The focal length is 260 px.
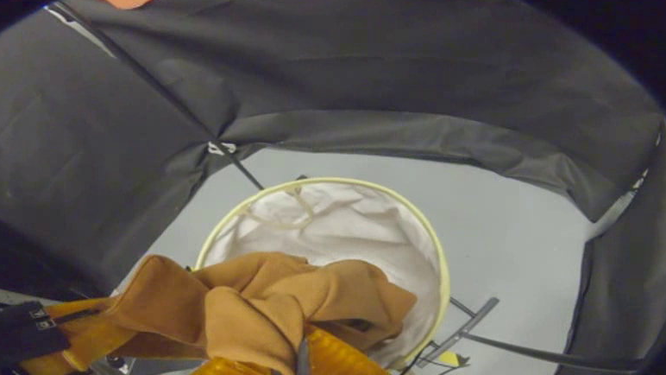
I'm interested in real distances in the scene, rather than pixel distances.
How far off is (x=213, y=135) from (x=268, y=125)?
209 millimetres

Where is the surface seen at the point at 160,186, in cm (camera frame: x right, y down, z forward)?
(-80.5, -5.5, 104.9)

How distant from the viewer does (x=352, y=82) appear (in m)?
0.765

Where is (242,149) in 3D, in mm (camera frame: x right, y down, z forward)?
(-350, -185, 1005)

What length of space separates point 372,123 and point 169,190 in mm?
978

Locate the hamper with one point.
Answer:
[436,251]

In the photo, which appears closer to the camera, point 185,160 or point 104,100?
point 104,100

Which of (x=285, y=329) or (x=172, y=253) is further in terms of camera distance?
(x=172, y=253)

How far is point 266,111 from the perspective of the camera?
0.880 m

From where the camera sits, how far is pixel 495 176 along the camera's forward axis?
70.4cm

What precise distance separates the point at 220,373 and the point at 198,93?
87.6 centimetres

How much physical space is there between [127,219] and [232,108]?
0.809 metres

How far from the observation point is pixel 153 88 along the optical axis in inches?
23.90

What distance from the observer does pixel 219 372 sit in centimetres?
7.3

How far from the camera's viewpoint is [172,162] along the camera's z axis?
0.973 m

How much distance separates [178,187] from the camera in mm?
1110

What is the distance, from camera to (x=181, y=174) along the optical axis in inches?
41.21

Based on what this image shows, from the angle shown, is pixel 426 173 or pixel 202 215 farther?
pixel 202 215

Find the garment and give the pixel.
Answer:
[249,300]
